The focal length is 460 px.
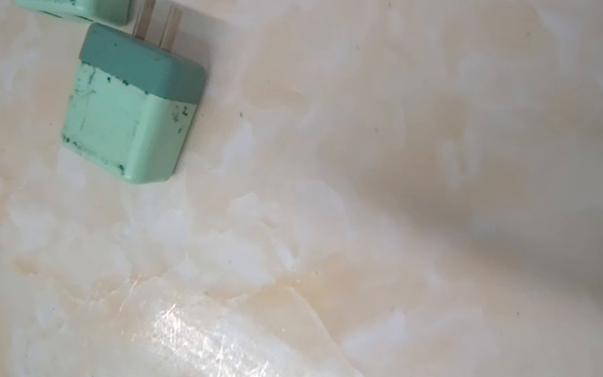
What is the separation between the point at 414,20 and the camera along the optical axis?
158 millimetres

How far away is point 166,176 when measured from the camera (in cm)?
18.5

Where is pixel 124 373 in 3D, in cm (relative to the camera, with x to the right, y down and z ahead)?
(-7.6, 7.4, 20.0)

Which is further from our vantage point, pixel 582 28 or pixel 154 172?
pixel 154 172

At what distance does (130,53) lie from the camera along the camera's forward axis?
6.47 inches

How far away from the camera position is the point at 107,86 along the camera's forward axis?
0.168m

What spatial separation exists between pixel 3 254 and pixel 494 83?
227 mm

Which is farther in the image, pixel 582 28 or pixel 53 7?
pixel 53 7

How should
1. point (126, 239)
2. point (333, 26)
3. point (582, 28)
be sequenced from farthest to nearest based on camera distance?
point (126, 239) → point (333, 26) → point (582, 28)

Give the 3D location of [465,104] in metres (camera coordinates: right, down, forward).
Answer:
(0.055, -0.026, 0.154)

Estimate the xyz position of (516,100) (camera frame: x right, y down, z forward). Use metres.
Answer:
(0.069, -0.027, 0.149)

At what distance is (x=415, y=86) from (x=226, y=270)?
0.097 meters

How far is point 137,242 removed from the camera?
0.647ft

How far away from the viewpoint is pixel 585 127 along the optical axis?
14.2 centimetres

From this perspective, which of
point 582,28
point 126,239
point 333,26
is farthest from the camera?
point 126,239

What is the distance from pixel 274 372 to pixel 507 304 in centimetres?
8.7

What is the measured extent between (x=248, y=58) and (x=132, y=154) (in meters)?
0.056

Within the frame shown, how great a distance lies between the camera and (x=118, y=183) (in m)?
0.200

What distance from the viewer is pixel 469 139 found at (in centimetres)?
15.3

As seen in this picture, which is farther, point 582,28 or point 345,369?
point 345,369

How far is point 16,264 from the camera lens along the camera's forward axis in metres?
0.219

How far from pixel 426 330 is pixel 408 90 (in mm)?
77

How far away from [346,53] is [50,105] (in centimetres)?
13.9
